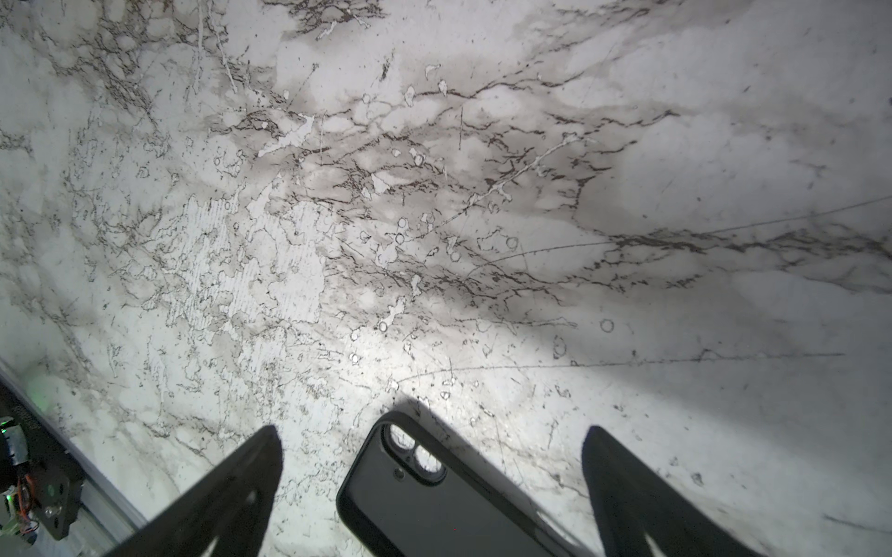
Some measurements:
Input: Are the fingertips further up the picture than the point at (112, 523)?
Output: yes
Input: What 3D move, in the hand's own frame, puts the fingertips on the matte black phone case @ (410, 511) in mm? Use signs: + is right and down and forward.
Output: (-11, 100, 35)
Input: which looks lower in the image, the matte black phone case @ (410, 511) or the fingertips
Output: the matte black phone case @ (410, 511)
